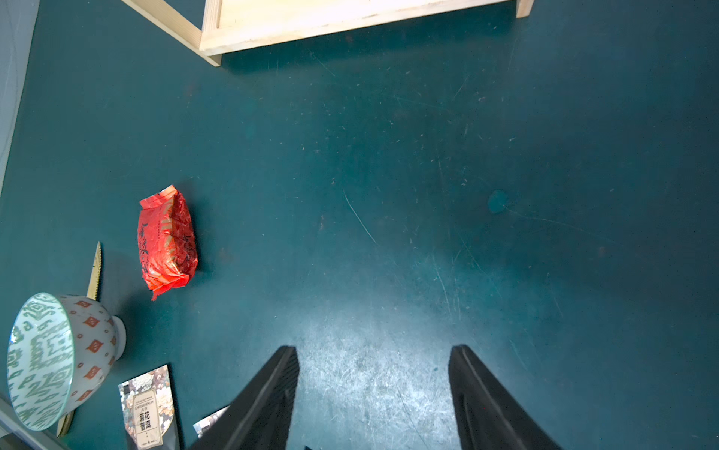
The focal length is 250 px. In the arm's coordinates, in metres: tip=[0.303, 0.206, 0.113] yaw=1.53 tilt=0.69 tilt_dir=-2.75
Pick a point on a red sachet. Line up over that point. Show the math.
Red sachet: at (166, 235)
Where the gripper would land: (412, 312)
Gap right in the picture ≈ -0.231 m
Gap up in the picture ≈ 0.057 m
Picture right, in the arm's axes = (cos(yaw), sin(yaw)) = (cos(1.53), sin(1.53)) = (0.041, 0.999)
Picture up, in the arm's axes = (-sin(yaw), cos(yaw)) = (-0.999, 0.041)
Move = gap right × picture right + gap up × picture up = -0.231 × (0.041, 0.999) + 0.057 × (-0.999, 0.041) = (-0.066, -0.228) m
Goal = tip + move = (0.303, 0.206) + (-0.066, -0.228) = (0.237, -0.022) m
Distance to move = √((-0.066)² + (-0.228)²) = 0.237 m
Lined up before the move (within 0.02 m)? 0.237 ≥ 0.02, so no
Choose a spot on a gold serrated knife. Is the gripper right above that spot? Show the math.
Gold serrated knife: at (98, 260)
Where the gripper would land: (412, 312)
Gap right in the picture ≈ -0.390 m
Gap up in the picture ≈ 0.034 m
Picture right, in the arm's axes = (cos(yaw), sin(yaw)) = (cos(1.53), sin(1.53)) = (0.041, 0.999)
Picture up, in the arm's axes = (-sin(yaw), cos(yaw)) = (-0.999, 0.041)
Move = gap right × picture right + gap up × picture up = -0.390 × (0.041, 0.999) + 0.034 × (-0.999, 0.041) = (-0.050, -0.388) m
Goal = tip + move = (0.303, 0.206) + (-0.050, -0.388) = (0.253, -0.182) m
Distance to move = √((-0.050)² + (-0.388)²) = 0.391 m
Lined up (within 0.02 m)? 0.391 ≥ 0.02, so no
